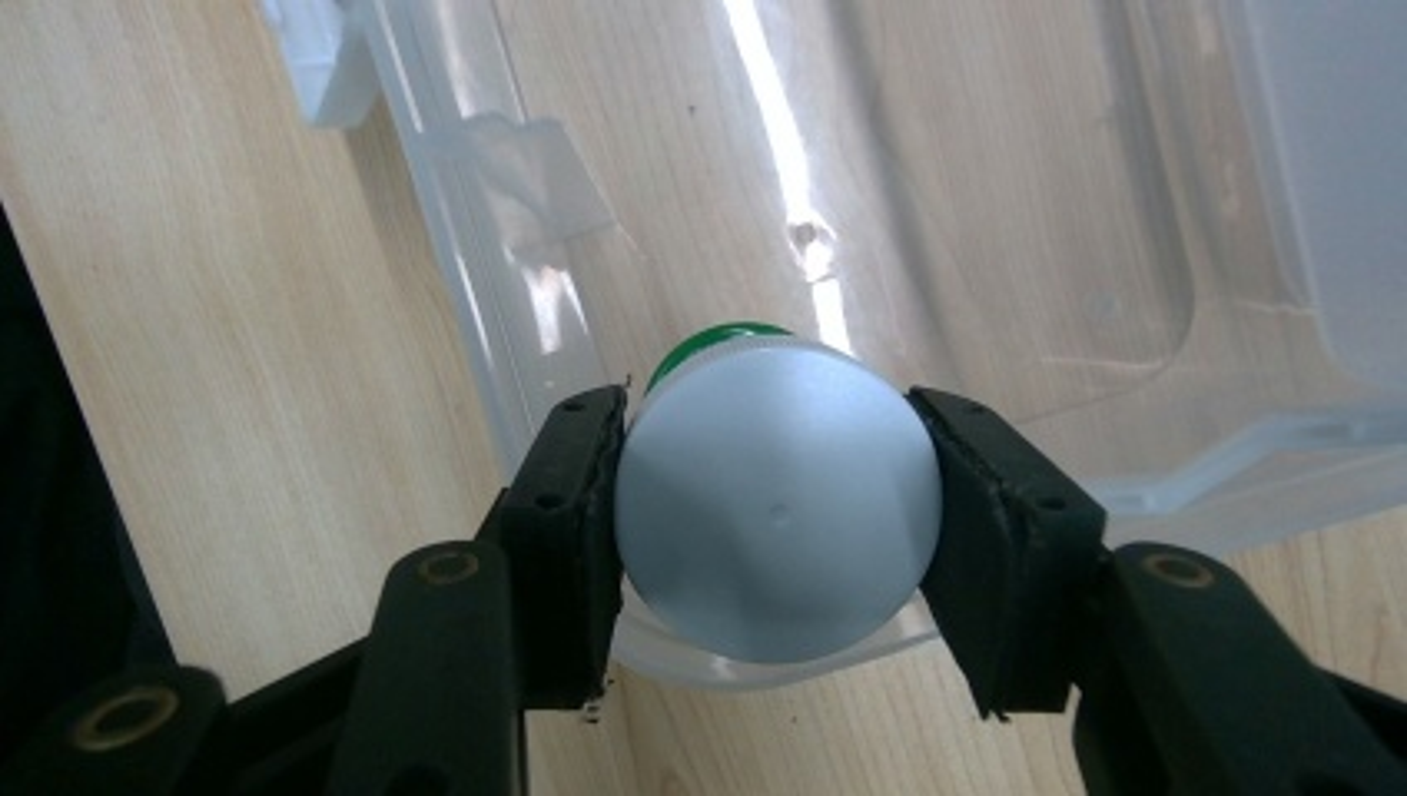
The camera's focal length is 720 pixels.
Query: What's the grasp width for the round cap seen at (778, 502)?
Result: 3.8 centimeters.
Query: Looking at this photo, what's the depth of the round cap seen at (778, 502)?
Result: 8.5 centimeters.
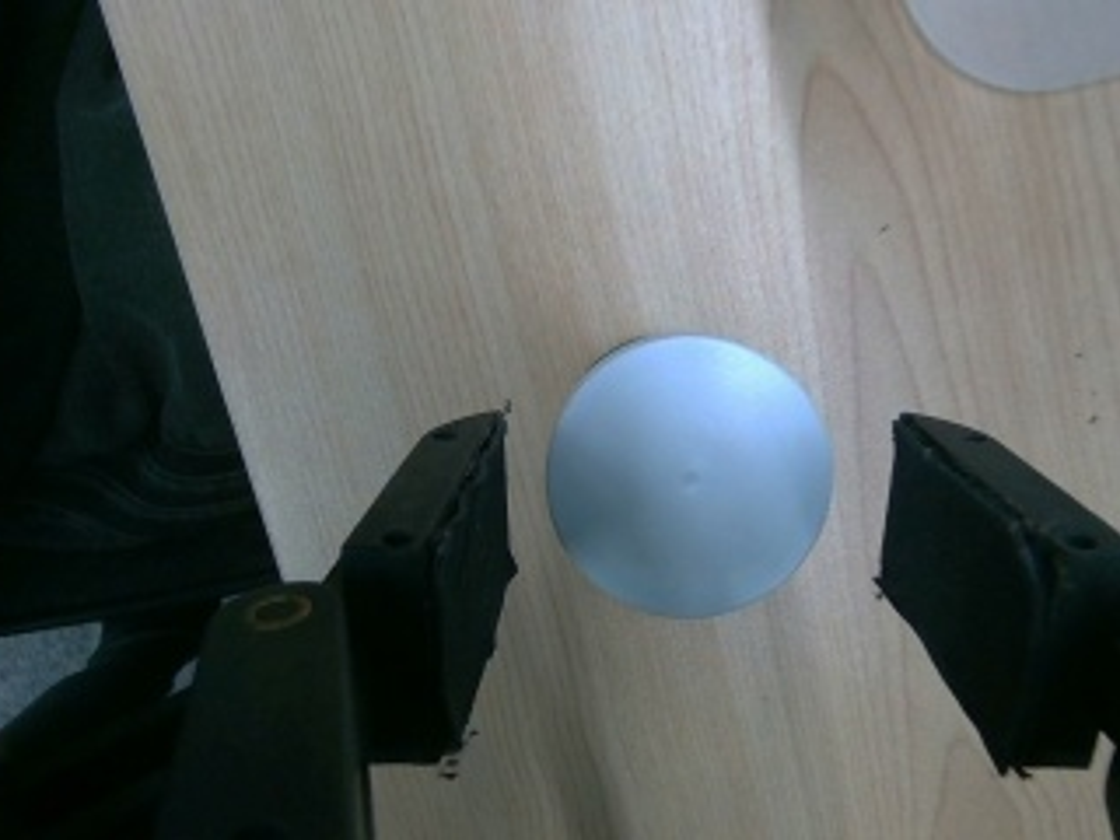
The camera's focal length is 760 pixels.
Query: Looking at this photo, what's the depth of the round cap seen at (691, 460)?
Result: 10.8 centimeters.
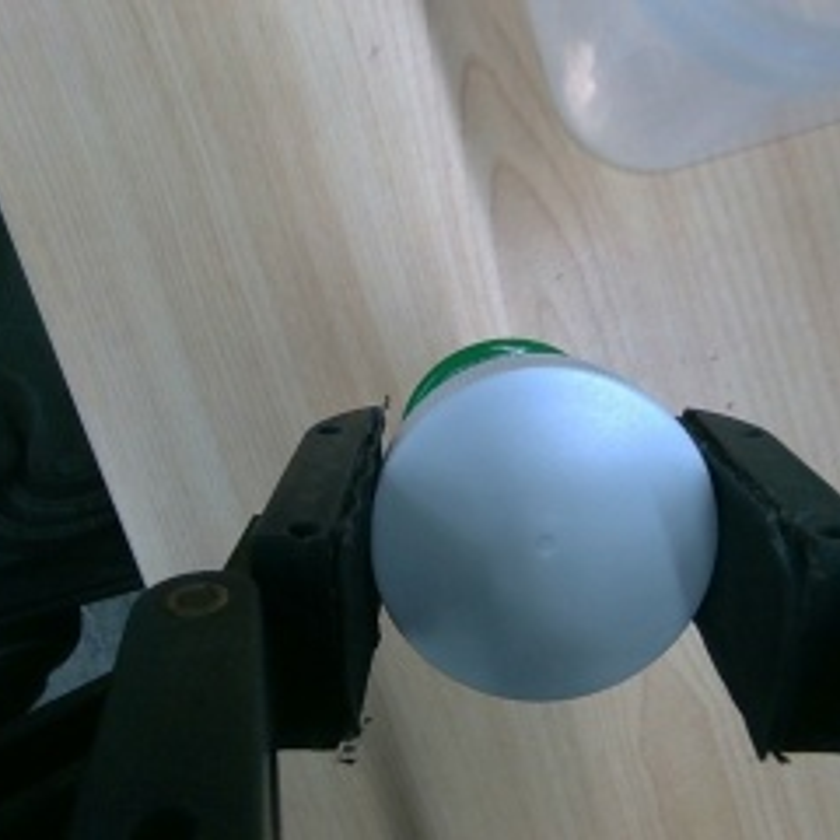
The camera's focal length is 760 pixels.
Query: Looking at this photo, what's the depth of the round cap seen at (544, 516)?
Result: 8.4 centimeters.
